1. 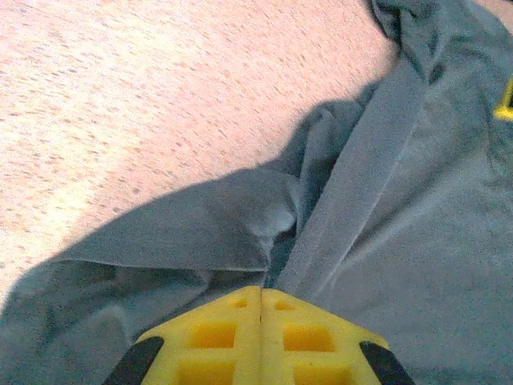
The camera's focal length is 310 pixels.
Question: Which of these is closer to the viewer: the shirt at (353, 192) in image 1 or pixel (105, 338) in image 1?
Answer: pixel (105, 338) in image 1

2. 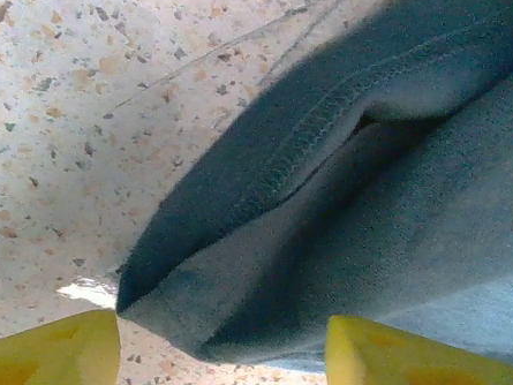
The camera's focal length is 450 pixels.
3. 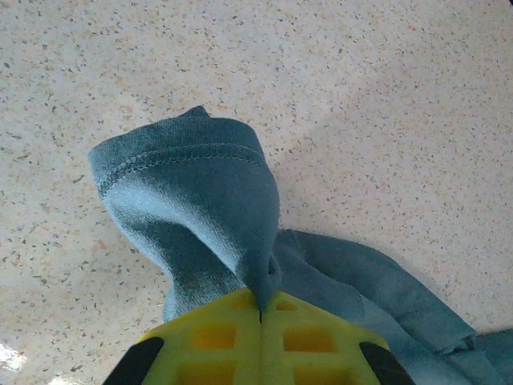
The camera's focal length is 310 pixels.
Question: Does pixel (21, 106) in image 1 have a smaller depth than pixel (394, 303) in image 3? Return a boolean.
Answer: true

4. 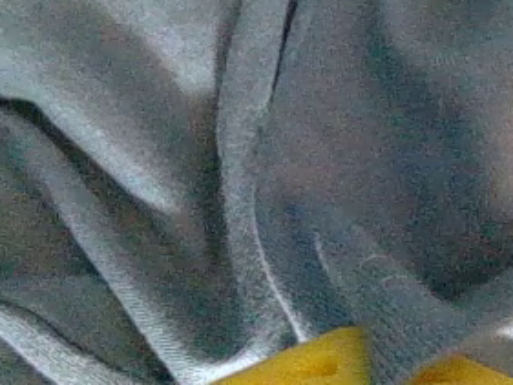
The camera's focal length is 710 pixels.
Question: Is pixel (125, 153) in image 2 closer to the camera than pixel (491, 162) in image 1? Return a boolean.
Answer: true

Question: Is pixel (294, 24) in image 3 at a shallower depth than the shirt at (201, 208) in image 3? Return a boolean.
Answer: false

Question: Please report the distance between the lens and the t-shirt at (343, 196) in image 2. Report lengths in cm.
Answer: 12.5 centimetres

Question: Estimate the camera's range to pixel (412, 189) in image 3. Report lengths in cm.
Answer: 30.6 centimetres

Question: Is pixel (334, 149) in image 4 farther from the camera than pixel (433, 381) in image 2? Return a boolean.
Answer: true

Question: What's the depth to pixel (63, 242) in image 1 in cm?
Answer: 19.3 centimetres

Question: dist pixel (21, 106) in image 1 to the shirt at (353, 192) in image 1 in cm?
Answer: 25.2 centimetres

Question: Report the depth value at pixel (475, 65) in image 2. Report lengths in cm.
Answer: 11.4 centimetres

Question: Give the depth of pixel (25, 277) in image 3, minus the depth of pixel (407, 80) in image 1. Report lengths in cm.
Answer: -13.5 centimetres

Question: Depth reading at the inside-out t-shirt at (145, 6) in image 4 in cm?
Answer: 16.1 centimetres

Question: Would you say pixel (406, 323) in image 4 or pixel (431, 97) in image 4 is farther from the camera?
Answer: pixel (431, 97) in image 4

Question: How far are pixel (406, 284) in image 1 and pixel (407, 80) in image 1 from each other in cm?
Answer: 20.8 centimetres

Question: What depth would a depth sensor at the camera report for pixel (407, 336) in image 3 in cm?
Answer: 26.0 centimetres

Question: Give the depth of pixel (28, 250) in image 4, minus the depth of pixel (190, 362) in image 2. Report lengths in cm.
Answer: 2.2 centimetres

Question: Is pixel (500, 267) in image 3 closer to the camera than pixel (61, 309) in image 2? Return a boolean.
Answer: false

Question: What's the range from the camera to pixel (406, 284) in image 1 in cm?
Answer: 24.6 centimetres

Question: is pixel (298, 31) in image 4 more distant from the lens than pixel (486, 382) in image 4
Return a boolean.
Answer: true

